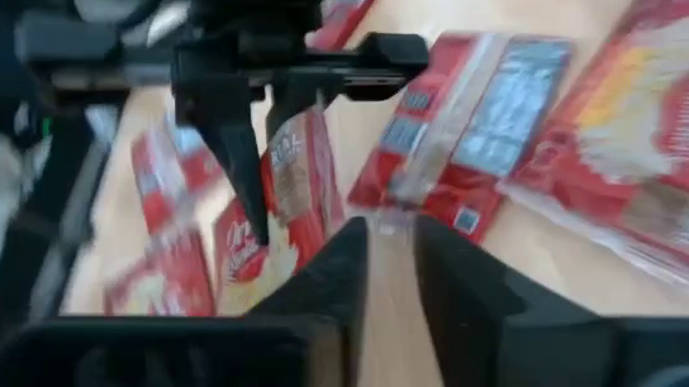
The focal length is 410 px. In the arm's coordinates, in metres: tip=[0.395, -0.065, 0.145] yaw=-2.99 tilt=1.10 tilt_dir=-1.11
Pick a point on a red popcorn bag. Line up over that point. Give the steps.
Red popcorn bag: pixel (469, 110)
Going straight down, the gripper lands at: (507, 340)
Offset right in the image ≈ 0.009 m (as if seen from straight overhead; perspective puts the point's pixel left of the landing spot)
Offset up in the image ≈ 0.148 m
Image right, in the arm's axes = (cos(yaw), sin(yaw)) = (cos(-2.99), sin(-2.99)) = (-0.989, -0.151)
Image up, in the arm's axes = (-sin(yaw), cos(yaw)) = (0.151, -0.989)
Move = offset right * image right + offset up * image up = 0.009 * (-0.989, -0.151) + 0.148 * (0.151, -0.989) = (0.013, -0.148) m
Goal = tip + move = (0.395, -0.065) + (0.013, -0.148) = (0.408, -0.213) m
Length of the move = sqrt(0.013^2 + (-0.148)^2) = 0.149 m
Lined up before the move (within 0.02 m)? 0.149 >= 0.02, so no
